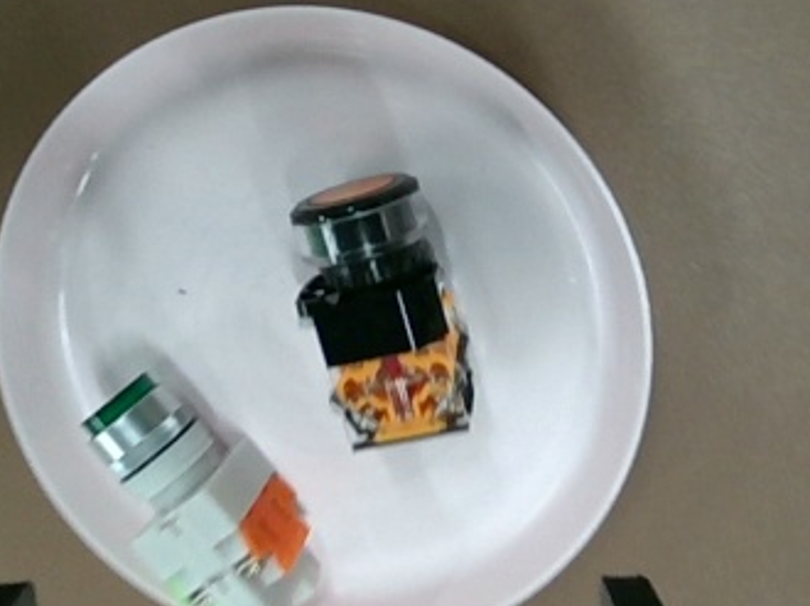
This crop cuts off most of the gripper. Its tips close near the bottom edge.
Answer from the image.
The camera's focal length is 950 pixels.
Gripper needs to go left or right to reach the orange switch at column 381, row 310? Right
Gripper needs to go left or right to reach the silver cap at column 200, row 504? Left
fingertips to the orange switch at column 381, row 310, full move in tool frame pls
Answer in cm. 1.2 cm right, then 3.5 cm up, then 8.3 cm forward
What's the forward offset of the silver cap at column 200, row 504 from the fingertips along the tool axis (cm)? About 9.4 cm
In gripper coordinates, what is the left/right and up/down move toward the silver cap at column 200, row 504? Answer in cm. 3.8 cm left, then 2.1 cm down
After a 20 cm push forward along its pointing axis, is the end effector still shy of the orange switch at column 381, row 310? No
